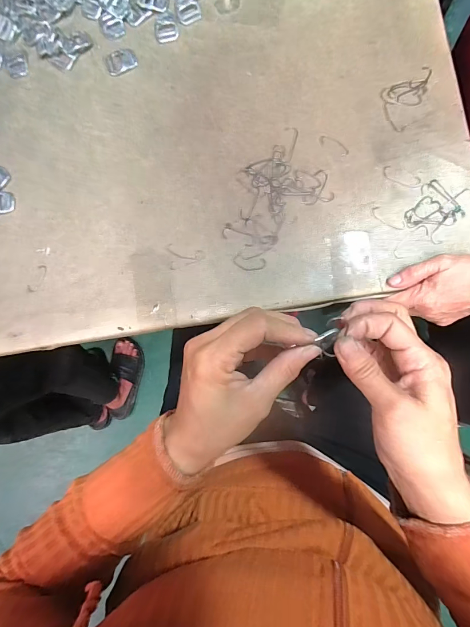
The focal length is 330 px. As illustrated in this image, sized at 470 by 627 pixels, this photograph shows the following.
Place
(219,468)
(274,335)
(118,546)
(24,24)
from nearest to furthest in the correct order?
(274,335)
(118,546)
(219,468)
(24,24)

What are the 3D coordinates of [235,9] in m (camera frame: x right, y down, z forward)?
(0.001, -0.385, 0.415)

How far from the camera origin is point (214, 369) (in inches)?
7.67

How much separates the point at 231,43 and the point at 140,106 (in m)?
0.14

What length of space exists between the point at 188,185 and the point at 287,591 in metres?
0.38

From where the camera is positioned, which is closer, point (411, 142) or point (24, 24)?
point (411, 142)

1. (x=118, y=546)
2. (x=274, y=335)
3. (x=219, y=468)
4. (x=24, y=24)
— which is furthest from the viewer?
(x=24, y=24)

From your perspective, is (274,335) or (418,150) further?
(418,150)

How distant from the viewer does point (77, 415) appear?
0.99 meters

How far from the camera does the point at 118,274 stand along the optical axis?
15.25 inches

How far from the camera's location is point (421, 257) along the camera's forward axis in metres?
0.37

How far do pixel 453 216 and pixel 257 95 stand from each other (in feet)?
0.89

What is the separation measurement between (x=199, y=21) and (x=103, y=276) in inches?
13.61

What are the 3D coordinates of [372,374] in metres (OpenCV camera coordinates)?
(0.087, 0.039, 0.208)

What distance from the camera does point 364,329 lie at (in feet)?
0.72

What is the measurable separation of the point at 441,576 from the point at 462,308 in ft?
0.83

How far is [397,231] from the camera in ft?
1.24

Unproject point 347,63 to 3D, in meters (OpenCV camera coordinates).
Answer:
(0.137, -0.303, 0.397)

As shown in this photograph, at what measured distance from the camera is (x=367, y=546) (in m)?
0.26

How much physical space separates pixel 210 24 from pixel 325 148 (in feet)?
0.72

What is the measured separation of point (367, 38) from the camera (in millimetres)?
400

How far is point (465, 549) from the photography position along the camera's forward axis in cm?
20.3

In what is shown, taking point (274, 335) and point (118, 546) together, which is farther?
point (118, 546)
